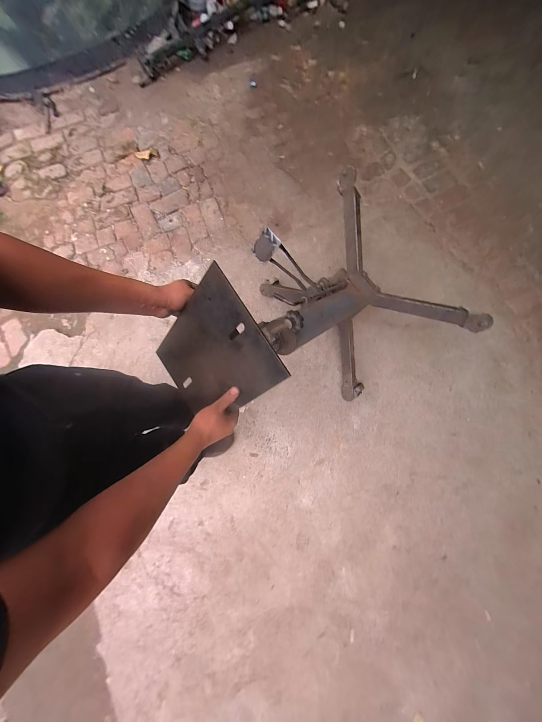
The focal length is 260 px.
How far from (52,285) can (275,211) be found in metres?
1.560

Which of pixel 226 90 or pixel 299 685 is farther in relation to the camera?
pixel 226 90

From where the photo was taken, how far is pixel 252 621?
3.474 feet

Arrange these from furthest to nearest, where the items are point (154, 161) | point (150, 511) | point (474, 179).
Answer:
1. point (154, 161)
2. point (474, 179)
3. point (150, 511)

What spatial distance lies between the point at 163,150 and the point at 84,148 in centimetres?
54.7

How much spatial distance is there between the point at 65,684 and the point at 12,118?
3.157 metres

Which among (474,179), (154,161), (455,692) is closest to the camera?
(455,692)

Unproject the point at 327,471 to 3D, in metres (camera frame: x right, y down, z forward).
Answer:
(0.262, 0.522, 1.199)

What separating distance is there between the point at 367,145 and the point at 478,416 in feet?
5.415

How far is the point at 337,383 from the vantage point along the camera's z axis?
1.290 meters

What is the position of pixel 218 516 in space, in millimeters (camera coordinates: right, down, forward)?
(-244, 719, 1175)

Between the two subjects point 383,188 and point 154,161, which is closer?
point 383,188

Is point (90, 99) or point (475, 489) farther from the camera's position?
point (90, 99)

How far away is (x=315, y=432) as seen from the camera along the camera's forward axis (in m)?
1.239

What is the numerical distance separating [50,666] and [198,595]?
63.5 centimetres

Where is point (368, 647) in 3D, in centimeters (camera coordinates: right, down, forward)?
(38.3, 113.0, 100.2)

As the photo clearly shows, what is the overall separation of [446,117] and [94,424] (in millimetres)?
2292

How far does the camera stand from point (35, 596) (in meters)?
0.241

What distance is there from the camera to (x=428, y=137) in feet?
4.997

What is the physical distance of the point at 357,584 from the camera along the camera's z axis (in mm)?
1075

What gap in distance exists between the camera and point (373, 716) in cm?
94.2

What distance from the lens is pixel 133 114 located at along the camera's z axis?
70.16 inches

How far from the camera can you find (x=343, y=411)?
1.260m
